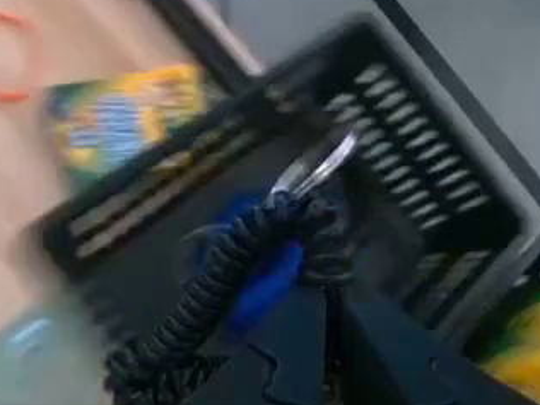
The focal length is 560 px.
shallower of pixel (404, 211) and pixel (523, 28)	pixel (404, 211)
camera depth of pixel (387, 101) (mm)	229
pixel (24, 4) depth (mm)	386
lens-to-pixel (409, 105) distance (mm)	224
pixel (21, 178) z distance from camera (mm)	356
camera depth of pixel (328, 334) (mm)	93
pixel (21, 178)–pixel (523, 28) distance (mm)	1812
